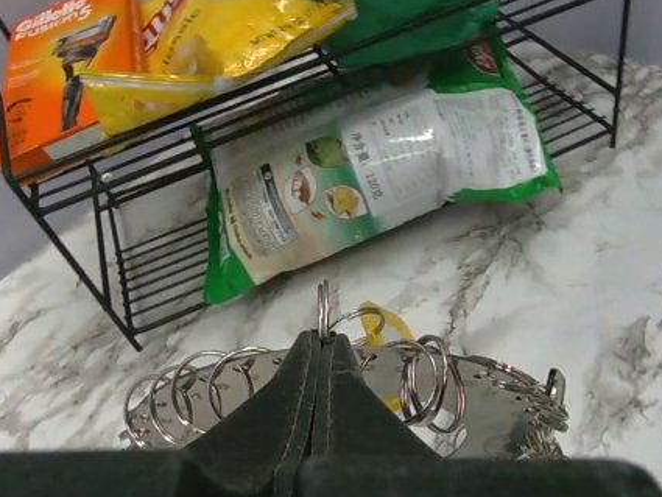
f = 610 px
Estimate the real-world distance between the spot at pixel (426, 212) and the spot at pixel (181, 59). A rough figure will do.
Answer: My estimate is 202 mm.
Distance of the spot at pixel (209, 222) relative to the spot at pixel (513, 362)? A rough figure will do.
Answer: It's about 244 mm.
Can you tell how far the spot at pixel (513, 362) is from the camera? A rough figure will do.
Answer: Maybe 389 mm.
i need the depth for the spot at pixel (426, 212)
A rough figure will do.
Answer: About 461 mm.
The spot at pixel (592, 119) and the spot at pixel (221, 201): distance? A rough figure will do.
Answer: Looks like 335 mm.
I need to know: is the spot at pixel (181, 59) over 600 mm from the camera? Write 1 for yes and 0 for no.
Answer: 0
